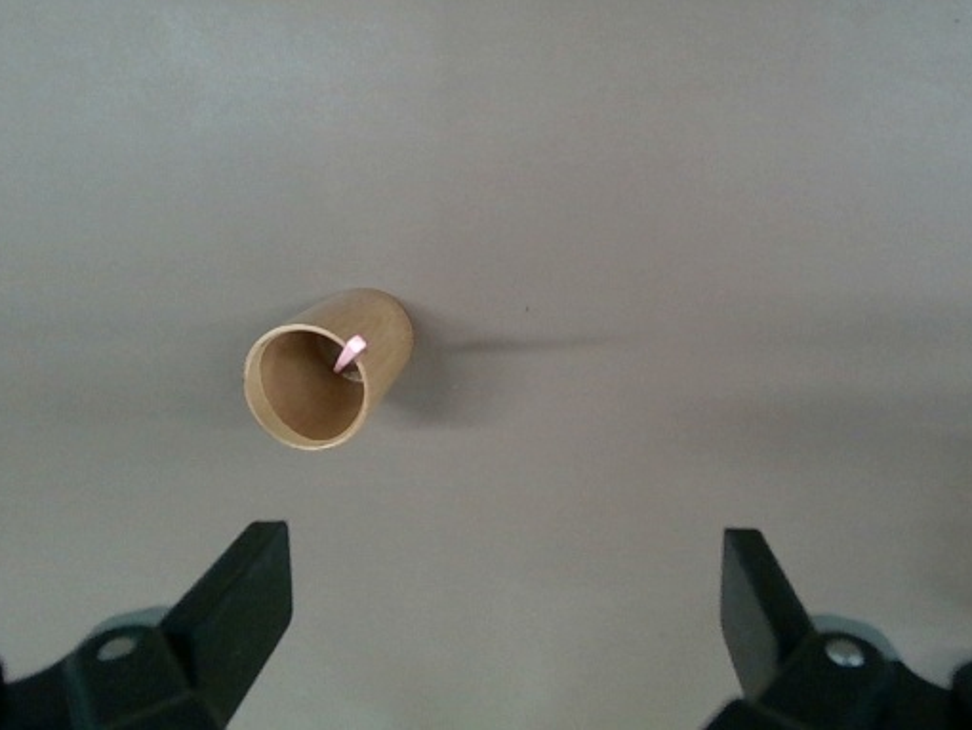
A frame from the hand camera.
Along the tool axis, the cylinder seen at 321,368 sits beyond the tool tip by 37.7 centimetres.
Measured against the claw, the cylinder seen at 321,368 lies left.
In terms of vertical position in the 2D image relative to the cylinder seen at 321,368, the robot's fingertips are further down.
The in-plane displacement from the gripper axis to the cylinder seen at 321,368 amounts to 16.3 centimetres left and 5.3 centimetres down.
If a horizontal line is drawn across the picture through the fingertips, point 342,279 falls above it.
